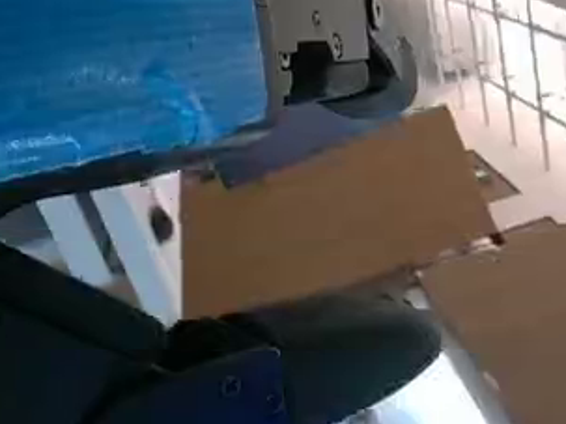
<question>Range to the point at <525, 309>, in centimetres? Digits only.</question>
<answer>308.5</answer>
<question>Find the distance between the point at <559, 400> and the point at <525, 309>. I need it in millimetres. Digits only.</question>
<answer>597</answer>
